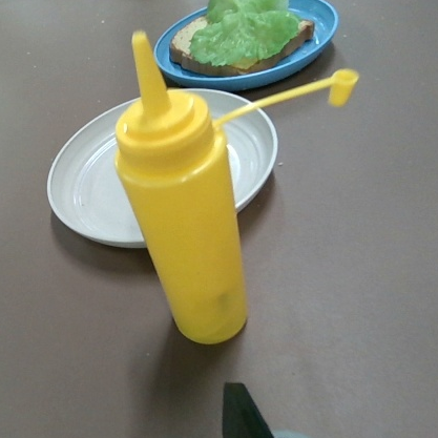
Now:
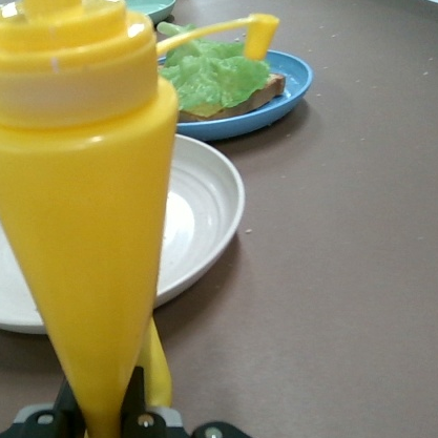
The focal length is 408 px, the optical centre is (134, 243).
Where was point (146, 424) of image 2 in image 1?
on the gripper
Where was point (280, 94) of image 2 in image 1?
[310, 38]
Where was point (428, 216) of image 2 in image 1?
[419, 145]
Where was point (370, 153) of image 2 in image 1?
[382, 93]
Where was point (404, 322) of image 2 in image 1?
[387, 223]
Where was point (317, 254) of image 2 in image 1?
[331, 179]
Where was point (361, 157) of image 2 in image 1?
[375, 96]
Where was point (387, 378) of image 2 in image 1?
[370, 257]
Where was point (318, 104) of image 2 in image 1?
[344, 46]
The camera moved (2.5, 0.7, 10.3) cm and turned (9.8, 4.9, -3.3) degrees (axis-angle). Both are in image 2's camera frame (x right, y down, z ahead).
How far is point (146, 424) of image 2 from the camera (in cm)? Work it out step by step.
Match in image 1: it moves with the camera, so can't triangulate
Depth ≈ 11.5 cm
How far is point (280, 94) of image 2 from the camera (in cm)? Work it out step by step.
Match in image 1: (310, 38)
Lens distortion: small
With the camera's turn undone = (310, 38) rotated by (-9.8, -4.9, 3.3) degrees = (269, 132)
Disparity in y = 132 − 94 = 38 px
Pixels from centre = 132 − 243 = -111 px
Depth = (focal length × move down − pixels from centre × move ahead) / disparity = (408 × 0.7 − (-111) × 10.3) / 38 = (285.6 − (-1143.3)) / 38 = 1428.9 / 38 = 37.6 cm
